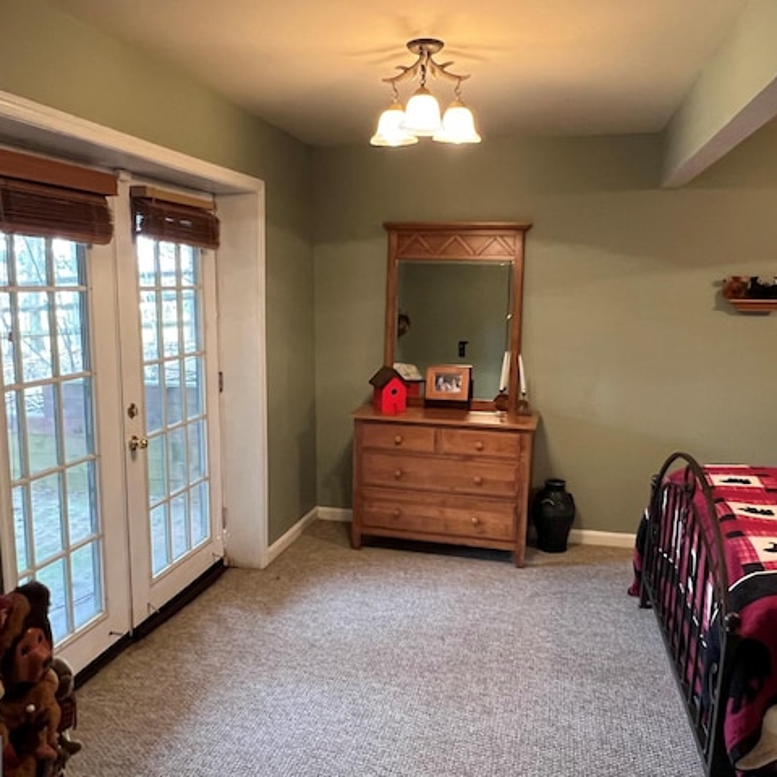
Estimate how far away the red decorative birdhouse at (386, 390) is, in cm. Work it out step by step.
Edge pixels: (388, 365), (388, 414)
Real size ≈ 28.0 cm
Size in pixels = 414 − 365 = 49 px
Focal length ≈ 710 px
Depth = focal length × real size / size in pixels = 710 × 28.0 / 49 = 405.7 cm
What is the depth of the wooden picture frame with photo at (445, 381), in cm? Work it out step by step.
Edge pixels: (425, 383), (472, 383)
Real size ≈ 27.5 cm
Size in pixels = 472 − 425 = 47 px
Depth = focal length × real size / size in pixels = 710 × 27.5 / 47 = 415.4 cm
